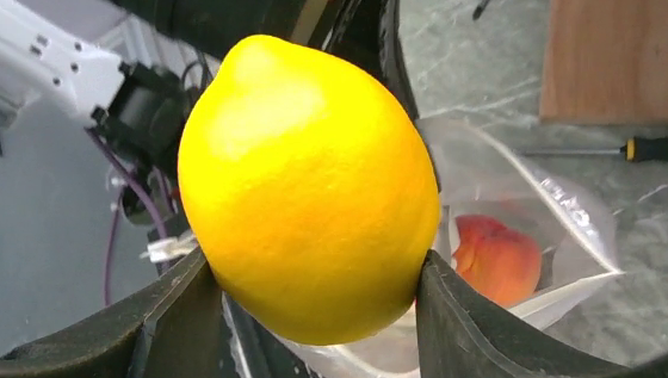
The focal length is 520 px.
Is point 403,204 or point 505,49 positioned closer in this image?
point 403,204

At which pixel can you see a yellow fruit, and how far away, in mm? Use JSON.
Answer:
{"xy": [308, 184], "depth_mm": 116}

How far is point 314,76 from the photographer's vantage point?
122 mm

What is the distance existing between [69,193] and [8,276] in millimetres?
121

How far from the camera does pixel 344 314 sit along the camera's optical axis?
0.126 meters

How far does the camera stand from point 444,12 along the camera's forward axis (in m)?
0.552

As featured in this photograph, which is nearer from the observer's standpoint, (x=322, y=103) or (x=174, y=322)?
(x=174, y=322)

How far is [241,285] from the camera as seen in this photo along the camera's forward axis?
123 millimetres

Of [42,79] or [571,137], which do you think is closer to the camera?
[42,79]

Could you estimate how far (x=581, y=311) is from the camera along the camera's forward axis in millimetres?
394

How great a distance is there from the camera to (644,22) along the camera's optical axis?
45.5 centimetres

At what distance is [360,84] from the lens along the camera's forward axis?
126mm

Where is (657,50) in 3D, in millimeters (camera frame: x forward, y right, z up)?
(441, 280, 120)

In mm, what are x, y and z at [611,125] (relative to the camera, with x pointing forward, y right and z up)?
(442, 240, 55)

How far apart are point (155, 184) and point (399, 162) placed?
17.45 inches

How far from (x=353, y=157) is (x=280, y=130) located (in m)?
0.017

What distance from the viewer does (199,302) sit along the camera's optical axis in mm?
114

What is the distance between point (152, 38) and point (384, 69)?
0.592 m
